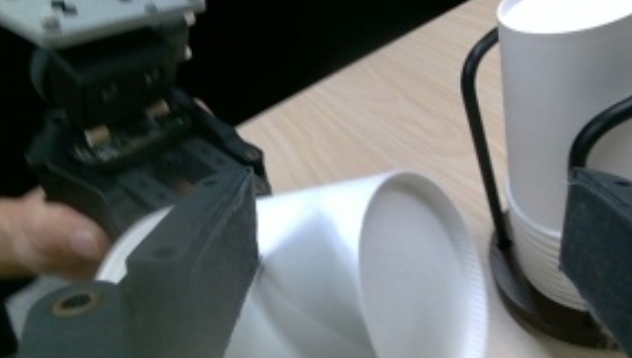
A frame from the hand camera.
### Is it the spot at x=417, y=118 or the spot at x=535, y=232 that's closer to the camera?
That's the spot at x=535, y=232.

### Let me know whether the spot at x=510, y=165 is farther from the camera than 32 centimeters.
No

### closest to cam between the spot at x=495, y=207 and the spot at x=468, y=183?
The spot at x=495, y=207, I think.

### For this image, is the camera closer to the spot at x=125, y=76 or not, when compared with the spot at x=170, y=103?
Yes

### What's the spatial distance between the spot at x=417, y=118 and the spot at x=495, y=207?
18.5 centimeters or so.

